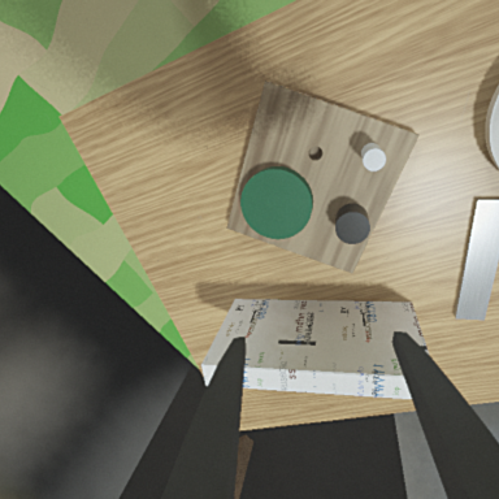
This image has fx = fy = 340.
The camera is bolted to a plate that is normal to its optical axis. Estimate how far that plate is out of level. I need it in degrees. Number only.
29
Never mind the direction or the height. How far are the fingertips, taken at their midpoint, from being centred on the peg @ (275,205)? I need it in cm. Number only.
4.0
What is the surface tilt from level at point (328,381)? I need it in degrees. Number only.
0
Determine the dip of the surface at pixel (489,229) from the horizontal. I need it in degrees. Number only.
0
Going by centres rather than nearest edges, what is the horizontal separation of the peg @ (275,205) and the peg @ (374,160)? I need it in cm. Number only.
7.3
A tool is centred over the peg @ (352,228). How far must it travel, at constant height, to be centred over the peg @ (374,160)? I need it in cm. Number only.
4.8
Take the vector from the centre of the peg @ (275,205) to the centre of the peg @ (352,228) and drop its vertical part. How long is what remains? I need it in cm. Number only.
5.6
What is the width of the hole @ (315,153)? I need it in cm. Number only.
1.0
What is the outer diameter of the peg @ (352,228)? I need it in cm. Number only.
2.4
